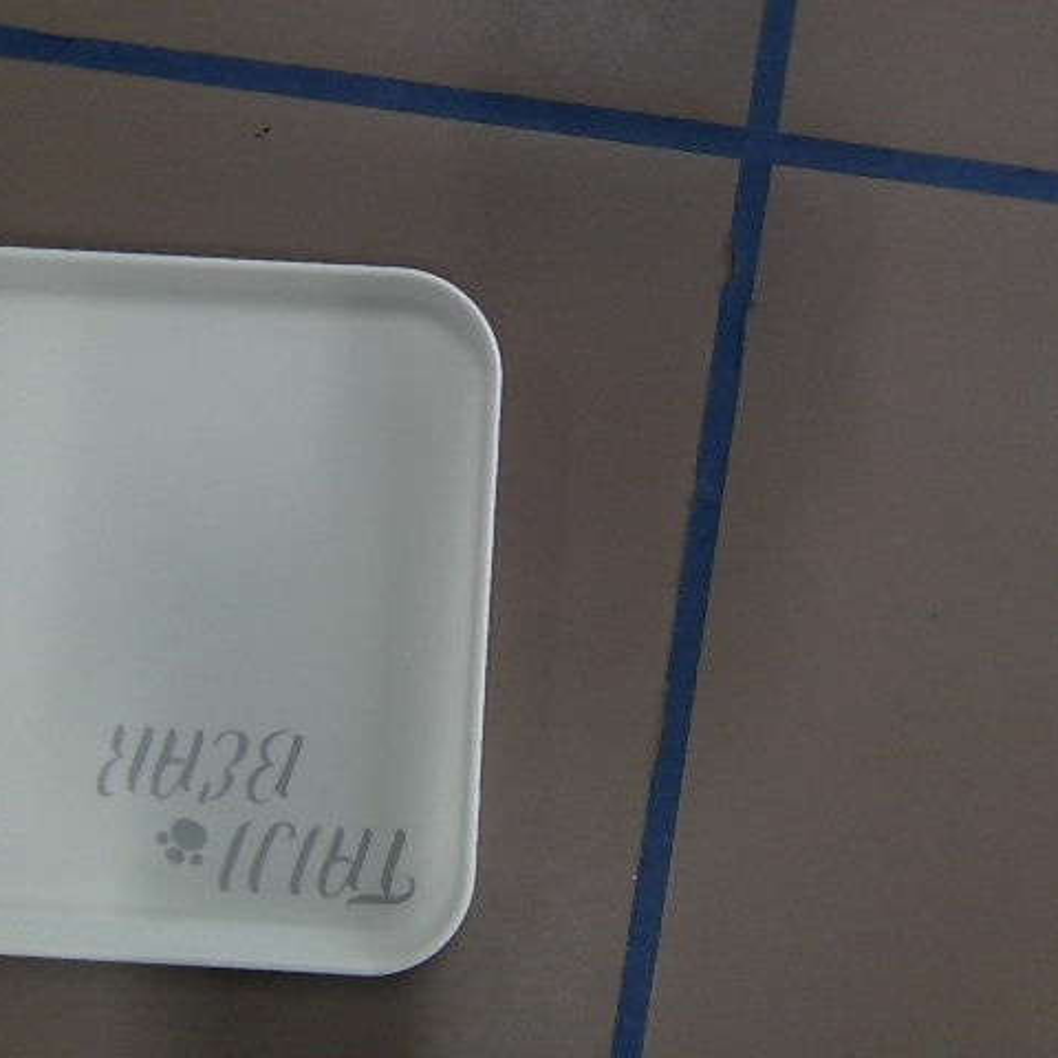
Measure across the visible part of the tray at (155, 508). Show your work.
Actual size ≈ 22.8 cm
Opposite edges: (123, 959), (160, 257)
Apparent size = √((160 - 123)² + (959 - 257)²) = 703 px
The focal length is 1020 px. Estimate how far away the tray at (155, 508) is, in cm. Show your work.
Distance = focal length × actual size / apparent size = 1020 × 22.8 / 703 = 33.1 cm
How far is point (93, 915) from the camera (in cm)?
33.3
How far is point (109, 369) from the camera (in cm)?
33.1
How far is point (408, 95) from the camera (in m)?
0.33
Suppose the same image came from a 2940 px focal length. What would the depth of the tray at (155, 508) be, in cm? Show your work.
Distance = focal length × actual size / apparent size = 2940 × 22.8 / 703 = 95.4 cm
